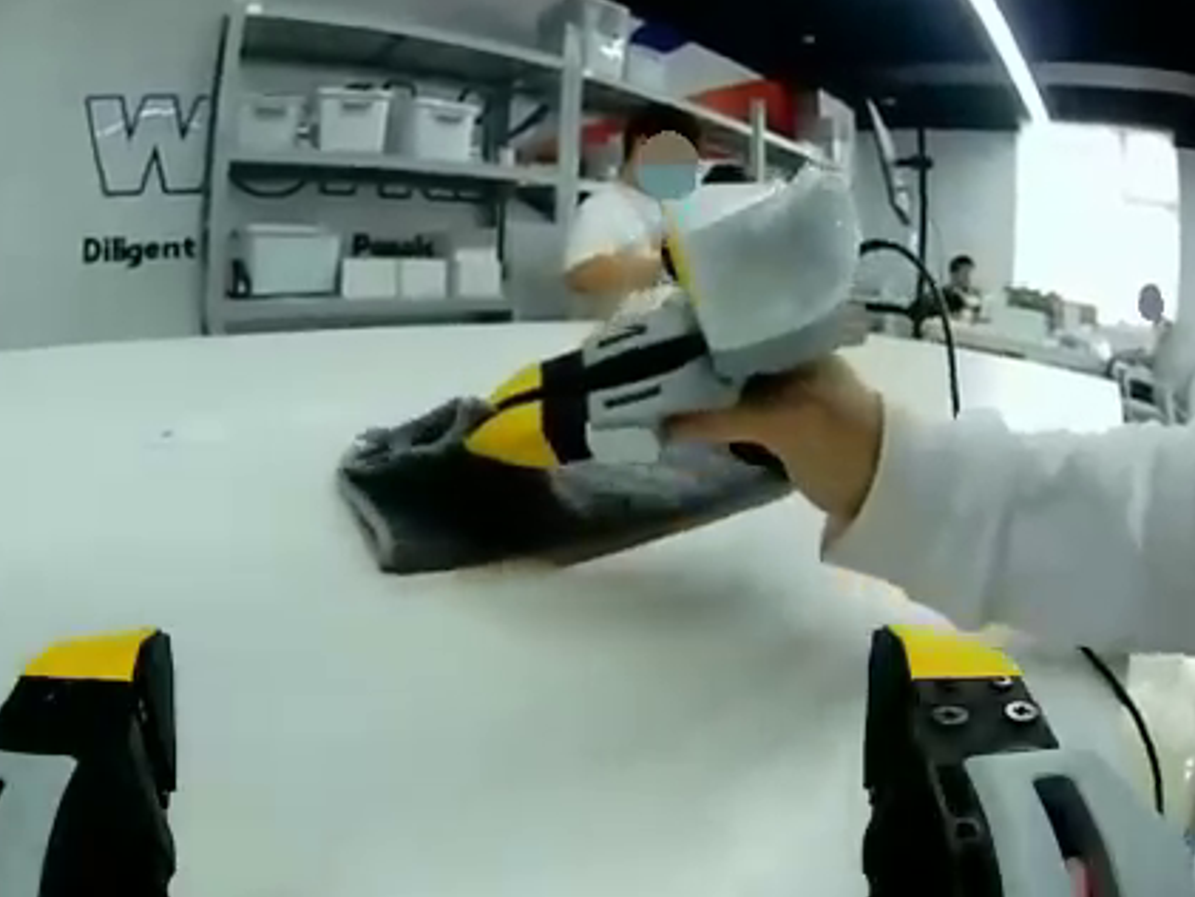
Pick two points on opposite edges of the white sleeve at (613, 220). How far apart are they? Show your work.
Real size ≈ 19.3 cm
Edges: (573, 233), (638, 212)
Size in pixels = √((638 - 573)² + (233 - 212)²) = 68 px
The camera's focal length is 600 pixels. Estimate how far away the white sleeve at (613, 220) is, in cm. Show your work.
Distance = focal length × real size / size in pixels = 600 × 19.3 / 68 = 170.3 cm
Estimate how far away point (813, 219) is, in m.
0.199
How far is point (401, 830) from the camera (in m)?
0.134
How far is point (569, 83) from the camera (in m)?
2.531
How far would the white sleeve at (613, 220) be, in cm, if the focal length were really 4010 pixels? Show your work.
Distance = focal length × real size / size in pixels = 4010 × 19.3 / 68 = 1138.1 cm
